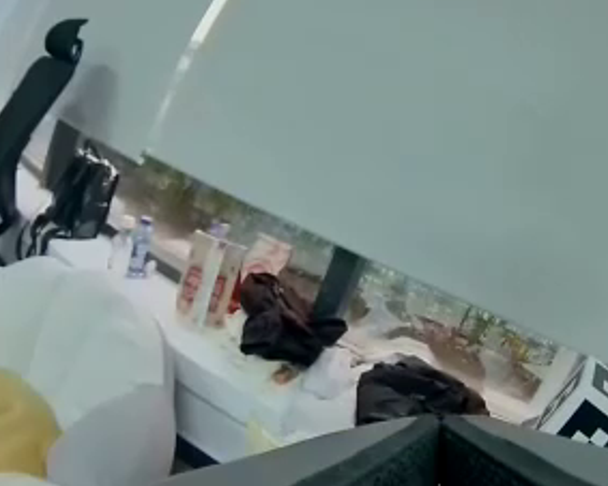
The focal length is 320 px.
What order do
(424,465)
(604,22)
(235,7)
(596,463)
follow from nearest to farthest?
1. (596,463)
2. (424,465)
3. (604,22)
4. (235,7)

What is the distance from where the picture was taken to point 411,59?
837mm

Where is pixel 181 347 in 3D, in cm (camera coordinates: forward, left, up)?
(92.9, 35.1, -28.1)

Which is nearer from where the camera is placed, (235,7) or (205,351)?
(205,351)

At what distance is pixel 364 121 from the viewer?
2.942ft

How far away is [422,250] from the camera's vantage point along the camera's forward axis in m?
0.831

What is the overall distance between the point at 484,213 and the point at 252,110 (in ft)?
2.569

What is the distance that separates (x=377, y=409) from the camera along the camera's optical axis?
700 mm

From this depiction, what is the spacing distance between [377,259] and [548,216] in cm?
49.4

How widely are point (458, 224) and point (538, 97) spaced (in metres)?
0.433

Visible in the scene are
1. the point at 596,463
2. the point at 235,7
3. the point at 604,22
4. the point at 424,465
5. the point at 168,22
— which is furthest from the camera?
the point at 168,22

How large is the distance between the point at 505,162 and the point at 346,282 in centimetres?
57.5

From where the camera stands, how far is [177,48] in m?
1.211

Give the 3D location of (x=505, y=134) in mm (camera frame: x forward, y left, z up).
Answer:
(726, -517, 307)

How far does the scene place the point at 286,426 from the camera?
74.2cm

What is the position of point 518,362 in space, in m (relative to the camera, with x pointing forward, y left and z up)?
(0.913, -0.721, -0.433)

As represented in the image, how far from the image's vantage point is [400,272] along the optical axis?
86.1cm

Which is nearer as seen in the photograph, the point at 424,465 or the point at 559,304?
the point at 424,465

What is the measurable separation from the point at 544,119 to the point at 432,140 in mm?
323

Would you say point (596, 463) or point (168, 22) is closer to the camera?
point (596, 463)

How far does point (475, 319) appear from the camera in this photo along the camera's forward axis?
3.146 ft

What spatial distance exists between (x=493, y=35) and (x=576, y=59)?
0.260m

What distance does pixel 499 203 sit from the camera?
2.422 feet
